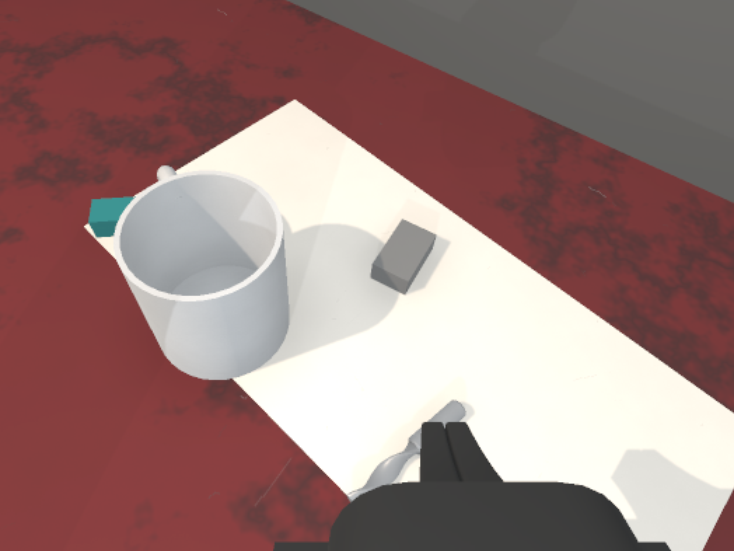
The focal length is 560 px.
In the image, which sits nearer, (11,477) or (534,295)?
(11,477)

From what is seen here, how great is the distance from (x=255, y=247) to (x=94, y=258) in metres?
0.118

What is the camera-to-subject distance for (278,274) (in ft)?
0.968

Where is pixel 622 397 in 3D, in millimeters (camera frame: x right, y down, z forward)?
(159, 76, 354)

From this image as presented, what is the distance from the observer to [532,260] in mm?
408

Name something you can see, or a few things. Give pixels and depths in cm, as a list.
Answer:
- block (402, 257): 37.9 cm
- mug (208, 255): 36.7 cm

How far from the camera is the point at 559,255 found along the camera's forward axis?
1.351ft

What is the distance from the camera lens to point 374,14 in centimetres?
88.5

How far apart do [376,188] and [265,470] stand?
0.221m

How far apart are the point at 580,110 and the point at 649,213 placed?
1.372 feet

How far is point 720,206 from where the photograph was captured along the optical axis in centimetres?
45.2

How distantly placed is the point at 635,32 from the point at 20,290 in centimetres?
71.6

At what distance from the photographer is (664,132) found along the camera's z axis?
76.0 centimetres

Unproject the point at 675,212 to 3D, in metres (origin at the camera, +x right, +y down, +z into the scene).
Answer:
(0.244, -0.050, 0.444)

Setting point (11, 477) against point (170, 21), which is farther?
point (170, 21)

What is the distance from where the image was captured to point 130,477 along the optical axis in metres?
0.306

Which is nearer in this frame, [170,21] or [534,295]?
[534,295]

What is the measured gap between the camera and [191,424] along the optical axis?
324mm
